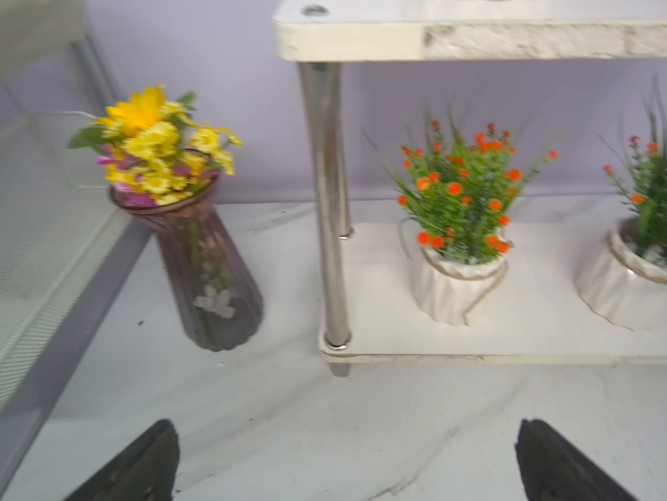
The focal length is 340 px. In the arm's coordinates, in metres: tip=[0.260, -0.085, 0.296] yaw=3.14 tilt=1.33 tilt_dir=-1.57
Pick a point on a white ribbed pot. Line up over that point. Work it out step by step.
White ribbed pot: at (451, 287)
Where the gripper would land: below the picture
Error right in the picture ~ 0.097 m
Error up in the picture ~ 0.195 m
Picture right, in the arm's axes = (cos(yaw), sin(yaw)) = (cos(3.14), sin(3.14)) = (-1.000, 0.002)
Picture up, in the arm's axes = (-sin(yaw), cos(yaw)) = (-0.002, -1.000)
Move = error right * picture right + error up * picture up = 0.097 * (-1.000, 0.002) + 0.195 * (-0.002, -1.000) = (-0.097, -0.195) m
Goal = tip + move = (0.260, -0.085) + (-0.097, -0.195) = (0.163, -0.280) m
Distance to move = sqrt((-0.097)**2 + (-0.195)**2) = 0.218 m
Already lined up (within 0.02 m)? 0.218 >= 0.02, so no
